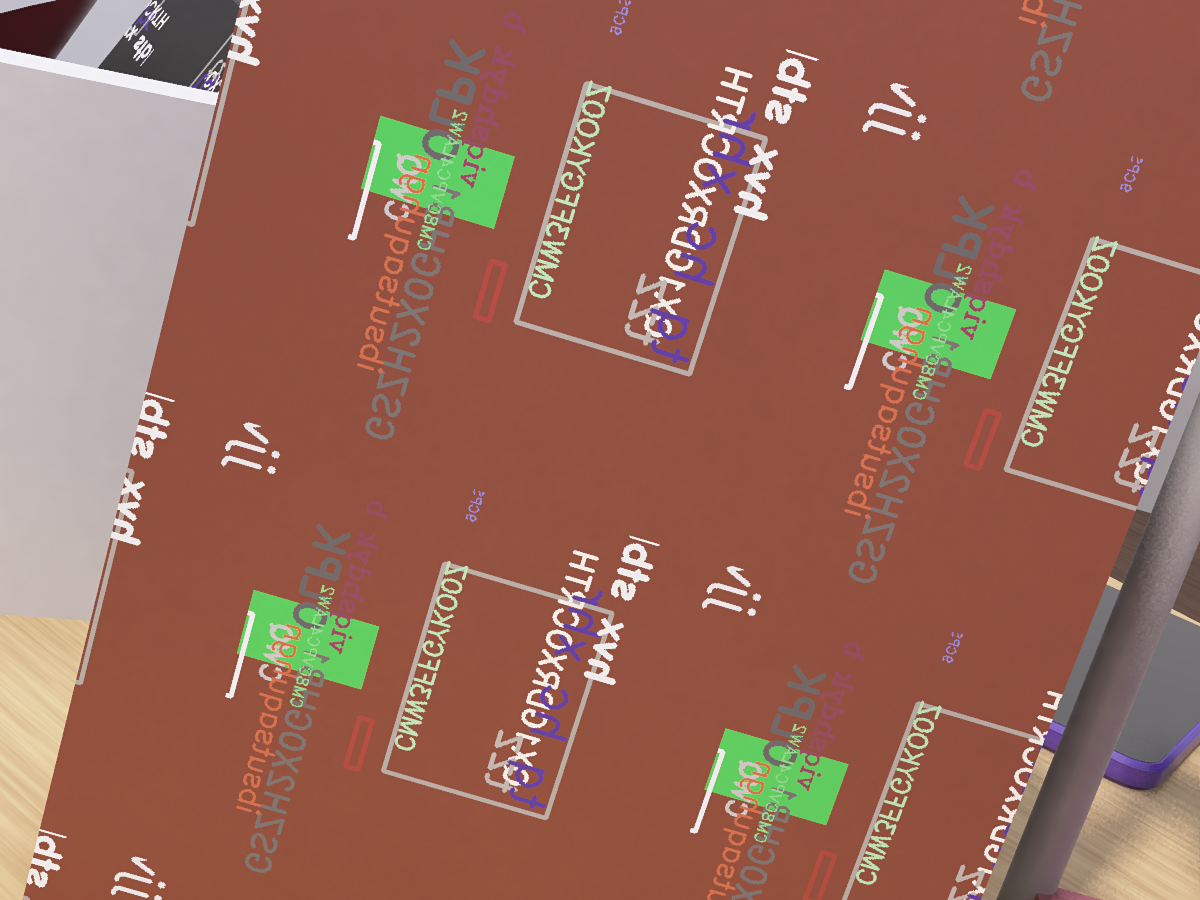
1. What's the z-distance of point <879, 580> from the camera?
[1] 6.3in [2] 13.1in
[2] 13.1in
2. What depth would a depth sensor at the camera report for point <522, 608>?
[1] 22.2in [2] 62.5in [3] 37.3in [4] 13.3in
[4] 13.3in
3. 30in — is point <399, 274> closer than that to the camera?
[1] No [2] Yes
[2] Yes
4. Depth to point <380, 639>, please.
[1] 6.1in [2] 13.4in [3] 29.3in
[2] 13.4in
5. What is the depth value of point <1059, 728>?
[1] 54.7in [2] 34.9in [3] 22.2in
[3] 22.2in
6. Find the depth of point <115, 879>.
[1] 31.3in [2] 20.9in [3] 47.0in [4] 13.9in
[4] 13.9in
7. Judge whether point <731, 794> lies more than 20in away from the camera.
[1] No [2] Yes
[1] No
